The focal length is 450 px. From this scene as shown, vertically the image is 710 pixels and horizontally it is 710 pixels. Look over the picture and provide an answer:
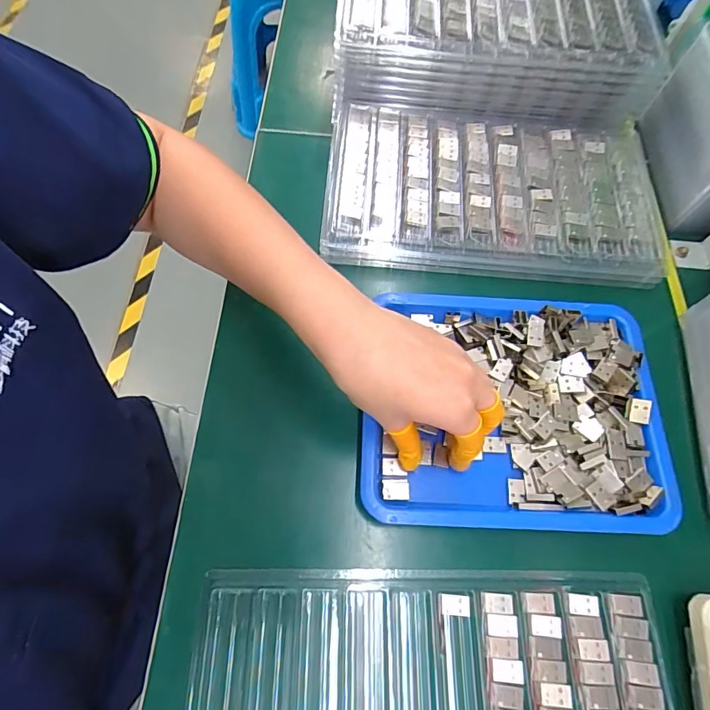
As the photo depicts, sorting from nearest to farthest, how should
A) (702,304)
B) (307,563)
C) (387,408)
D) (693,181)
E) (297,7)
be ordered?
(387,408)
(307,563)
(702,304)
(693,181)
(297,7)

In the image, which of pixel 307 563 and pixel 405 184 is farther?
pixel 405 184

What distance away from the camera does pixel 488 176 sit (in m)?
0.41

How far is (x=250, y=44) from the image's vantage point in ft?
4.17

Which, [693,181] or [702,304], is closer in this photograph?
[702,304]

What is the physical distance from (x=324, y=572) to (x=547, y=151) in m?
0.41

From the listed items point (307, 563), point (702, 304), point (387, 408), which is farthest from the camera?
point (702, 304)

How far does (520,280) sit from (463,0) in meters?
0.27

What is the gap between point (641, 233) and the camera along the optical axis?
15.53 inches

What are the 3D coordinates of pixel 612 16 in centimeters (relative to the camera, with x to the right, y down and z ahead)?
(23.7, -31.1, 41.8)

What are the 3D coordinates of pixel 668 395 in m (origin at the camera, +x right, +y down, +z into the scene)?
(0.270, 0.035, 0.392)

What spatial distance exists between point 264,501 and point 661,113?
1.697ft

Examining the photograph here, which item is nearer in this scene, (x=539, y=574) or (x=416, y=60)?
(x=539, y=574)

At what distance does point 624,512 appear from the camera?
30.4 cm

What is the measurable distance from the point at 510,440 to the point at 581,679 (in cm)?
15.0

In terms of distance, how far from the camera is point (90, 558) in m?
0.25

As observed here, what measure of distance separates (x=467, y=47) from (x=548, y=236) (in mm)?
179

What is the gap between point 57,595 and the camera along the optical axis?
225mm

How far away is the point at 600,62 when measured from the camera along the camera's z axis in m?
0.40

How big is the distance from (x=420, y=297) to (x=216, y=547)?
0.771 feet

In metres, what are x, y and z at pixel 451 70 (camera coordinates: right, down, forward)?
(0.087, -0.257, 0.411)

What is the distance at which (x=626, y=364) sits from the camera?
341 millimetres

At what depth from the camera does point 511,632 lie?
0.944ft
